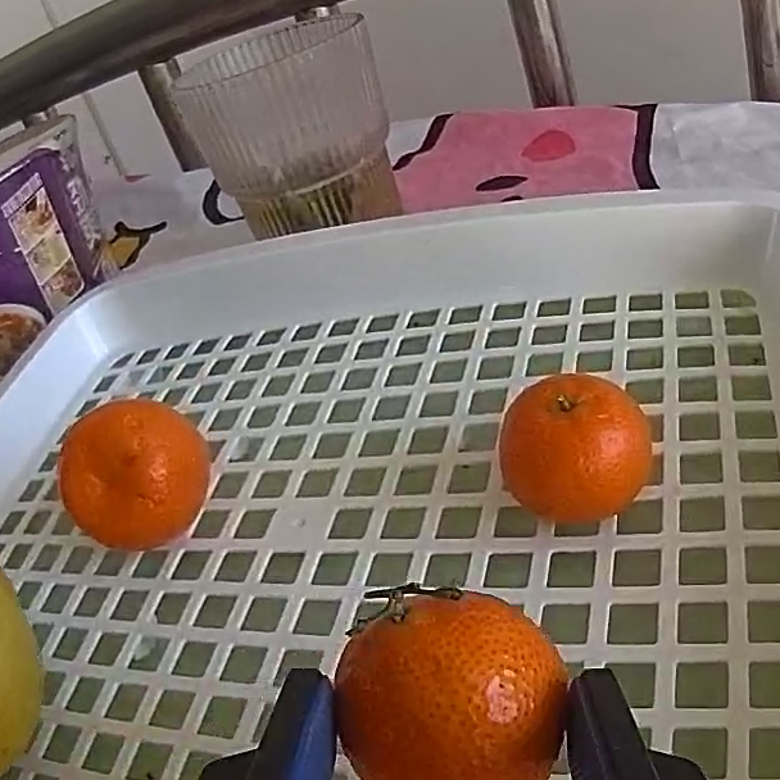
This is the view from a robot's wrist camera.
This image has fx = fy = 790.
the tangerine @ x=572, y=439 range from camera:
7 inches
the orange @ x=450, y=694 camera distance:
4 inches
